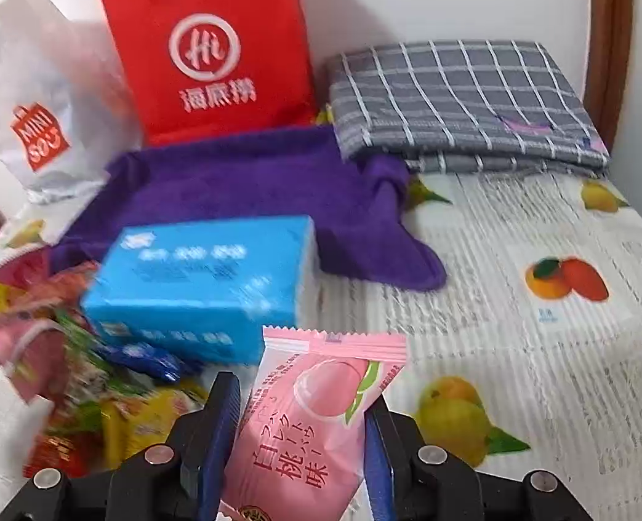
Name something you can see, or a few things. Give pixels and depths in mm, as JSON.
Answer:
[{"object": "fruit-print cover", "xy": [596, 348], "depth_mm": 217}, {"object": "folded grey checked cloth", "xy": [461, 104], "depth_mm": 415}, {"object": "pink peach-flavour snack packet", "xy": [309, 440], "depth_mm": 94}]

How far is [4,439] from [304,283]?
27.3 centimetres

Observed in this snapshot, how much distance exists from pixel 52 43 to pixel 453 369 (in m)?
0.57

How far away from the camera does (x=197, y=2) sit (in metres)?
0.34

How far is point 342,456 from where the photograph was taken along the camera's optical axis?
0.09m

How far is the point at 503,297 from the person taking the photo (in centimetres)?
26.5

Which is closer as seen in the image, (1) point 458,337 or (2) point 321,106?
(1) point 458,337

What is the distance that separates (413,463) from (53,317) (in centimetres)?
28.8

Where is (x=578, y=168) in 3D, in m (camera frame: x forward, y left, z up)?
(0.376, -0.314, 0.117)

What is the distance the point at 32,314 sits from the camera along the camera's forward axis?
0.756ft

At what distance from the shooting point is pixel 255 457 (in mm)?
90

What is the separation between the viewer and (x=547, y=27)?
0.43m

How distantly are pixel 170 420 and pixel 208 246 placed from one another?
4.63 inches

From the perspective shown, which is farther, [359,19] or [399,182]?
[359,19]

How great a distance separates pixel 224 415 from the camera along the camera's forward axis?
92mm

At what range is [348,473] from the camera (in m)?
0.09

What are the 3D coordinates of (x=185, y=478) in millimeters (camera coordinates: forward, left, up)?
(67, 28, -46)

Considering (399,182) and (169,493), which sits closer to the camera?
(169,493)
